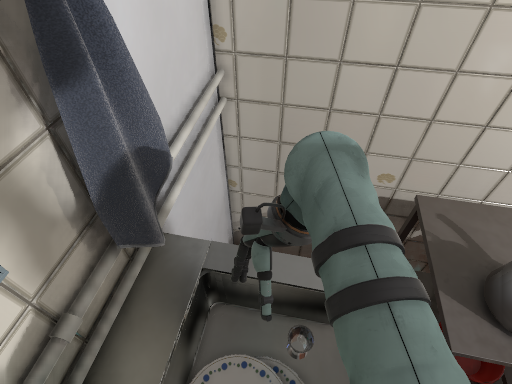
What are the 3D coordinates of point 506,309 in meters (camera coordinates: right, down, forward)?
(0.568, 0.266, 0.661)

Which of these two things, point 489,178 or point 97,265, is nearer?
point 97,265

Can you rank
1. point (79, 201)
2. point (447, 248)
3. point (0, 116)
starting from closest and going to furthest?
point (0, 116) < point (79, 201) < point (447, 248)

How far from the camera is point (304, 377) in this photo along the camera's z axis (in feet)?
1.961

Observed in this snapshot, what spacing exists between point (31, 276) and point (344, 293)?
1.206 ft

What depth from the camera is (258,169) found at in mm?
1183

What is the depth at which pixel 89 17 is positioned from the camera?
310mm

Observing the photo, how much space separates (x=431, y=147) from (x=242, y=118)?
633mm

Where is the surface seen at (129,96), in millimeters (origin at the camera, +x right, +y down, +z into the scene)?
(-172, -130, 396)

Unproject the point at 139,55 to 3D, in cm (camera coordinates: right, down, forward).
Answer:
(-20.6, -24.1, 51.4)

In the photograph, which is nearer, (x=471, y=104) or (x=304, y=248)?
(x=471, y=104)

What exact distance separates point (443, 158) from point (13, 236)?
1117 mm

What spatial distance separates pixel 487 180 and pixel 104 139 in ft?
3.849

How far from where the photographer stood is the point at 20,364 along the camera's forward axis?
1.165 ft

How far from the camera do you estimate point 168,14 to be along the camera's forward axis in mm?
590

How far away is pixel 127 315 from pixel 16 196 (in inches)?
11.89

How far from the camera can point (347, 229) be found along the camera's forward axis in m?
0.214

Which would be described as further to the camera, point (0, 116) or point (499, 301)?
point (499, 301)

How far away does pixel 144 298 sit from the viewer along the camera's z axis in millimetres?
546

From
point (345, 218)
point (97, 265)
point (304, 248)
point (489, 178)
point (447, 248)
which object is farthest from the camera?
point (304, 248)

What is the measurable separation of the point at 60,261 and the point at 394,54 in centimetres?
86.8

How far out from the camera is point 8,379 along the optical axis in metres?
0.342

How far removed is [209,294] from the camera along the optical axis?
0.656m
